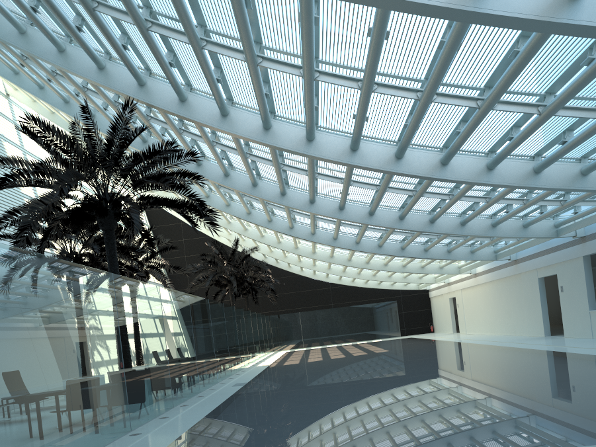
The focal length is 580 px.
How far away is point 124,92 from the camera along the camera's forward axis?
42.9ft

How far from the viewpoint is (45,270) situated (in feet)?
23.3

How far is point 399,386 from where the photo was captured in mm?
11484

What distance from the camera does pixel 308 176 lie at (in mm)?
15740

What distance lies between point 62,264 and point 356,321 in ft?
115

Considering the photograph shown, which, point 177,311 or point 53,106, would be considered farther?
point 53,106

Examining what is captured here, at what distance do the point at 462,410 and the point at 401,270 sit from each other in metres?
22.8

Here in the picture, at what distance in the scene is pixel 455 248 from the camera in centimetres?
2335

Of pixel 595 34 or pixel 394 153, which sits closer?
pixel 595 34

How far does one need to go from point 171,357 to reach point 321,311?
29.5m

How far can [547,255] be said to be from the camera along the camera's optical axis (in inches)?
831

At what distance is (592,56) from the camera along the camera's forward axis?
8057 mm

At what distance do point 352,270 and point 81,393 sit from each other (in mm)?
29799

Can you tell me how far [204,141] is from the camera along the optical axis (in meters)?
16.1

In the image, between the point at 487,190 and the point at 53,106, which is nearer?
the point at 487,190

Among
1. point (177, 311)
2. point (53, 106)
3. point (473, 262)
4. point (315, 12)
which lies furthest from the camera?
point (473, 262)

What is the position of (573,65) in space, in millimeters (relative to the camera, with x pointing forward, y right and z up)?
(8752, 3884, 2180)

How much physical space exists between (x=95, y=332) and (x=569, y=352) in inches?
470

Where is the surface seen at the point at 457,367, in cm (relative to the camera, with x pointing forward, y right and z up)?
(1415, 401, -358)

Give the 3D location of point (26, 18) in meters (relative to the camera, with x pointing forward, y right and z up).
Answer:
(13.54, -5.95, 4.41)

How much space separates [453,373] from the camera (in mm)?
12707

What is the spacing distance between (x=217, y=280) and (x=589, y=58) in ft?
82.8

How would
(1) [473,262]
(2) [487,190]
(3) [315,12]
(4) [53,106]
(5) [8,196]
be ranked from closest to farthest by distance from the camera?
(3) [315,12], (2) [487,190], (4) [53,106], (5) [8,196], (1) [473,262]
